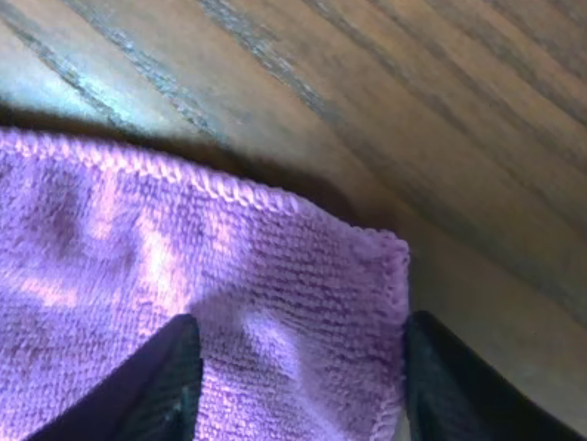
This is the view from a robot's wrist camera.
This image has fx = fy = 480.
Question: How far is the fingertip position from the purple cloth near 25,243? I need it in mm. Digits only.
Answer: 57

